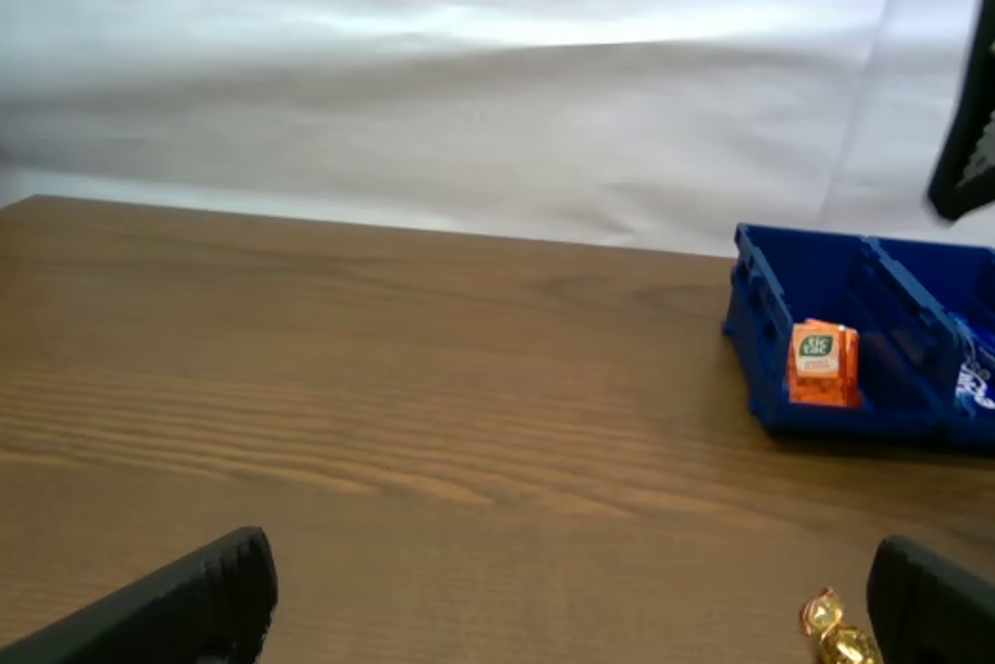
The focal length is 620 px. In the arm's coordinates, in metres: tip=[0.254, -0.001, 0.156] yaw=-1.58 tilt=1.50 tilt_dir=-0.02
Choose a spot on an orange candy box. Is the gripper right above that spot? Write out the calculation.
Orange candy box: at (822, 366)
Spot straight below the gripper: below the image
Error right in the image ≈ 0.155 m
Error up in the image ≈ 0.261 m
Image right, in the arm's axes = (cos(yaw), sin(yaw)) = (cos(-1.58), sin(-1.58)) = (-0.009, -1.000)
Image up, in the arm's axes = (-sin(yaw), cos(yaw)) = (1.000, -0.009)
Move = error right × image right + error up × image up = 0.155 × (-0.009, -1.000) + 0.261 × (1.000, -0.009) = (0.260, -0.157) m
New position = tip + move = (0.254, -0.001) + (0.260, -0.157) = (0.514, -0.158) m
Length of the move = √(0.260² + (-0.157)²) = 0.304 m
Lined up (within 0.02 m)? 0.304 ≥ 0.02, so no
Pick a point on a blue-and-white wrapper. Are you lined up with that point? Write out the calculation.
Blue-and-white wrapper: at (978, 387)
Spot straight below the gripper: below the image
Error right in the image ≈ 0.269 m
Error up in the image ≈ 0.281 m
Image right, in the arm's axes = (cos(yaw), sin(yaw)) = (cos(-1.58), sin(-1.58)) = (-0.009, -1.000)
Image up, in the arm's axes = (-sin(yaw), cos(yaw)) = (1.000, -0.009)
Move = error right × image right + error up × image up = 0.269 × (-0.009, -1.000) + 0.281 × (1.000, -0.009) = (0.279, -0.272) m
New position = tip + move = (0.254, -0.001) + (0.279, -0.272) = (0.533, -0.273) m
Length of the move = √(0.279² + (-0.272)²) = 0.390 m
Lined up (within 0.02 m)? 0.390 ≥ 0.02, so no
